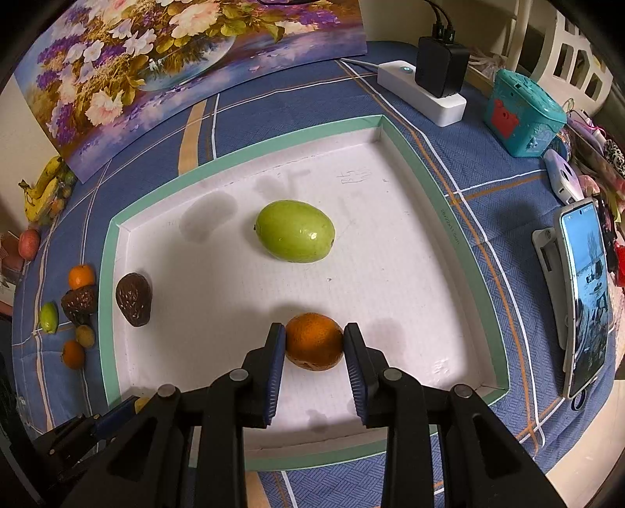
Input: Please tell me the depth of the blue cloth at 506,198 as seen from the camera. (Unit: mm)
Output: It's 155 mm away.
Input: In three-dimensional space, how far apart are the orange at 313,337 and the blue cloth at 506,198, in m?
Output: Best guess: 0.204 m.
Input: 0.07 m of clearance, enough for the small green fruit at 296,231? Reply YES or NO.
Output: YES.
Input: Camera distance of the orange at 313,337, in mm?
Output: Depth: 111 mm.
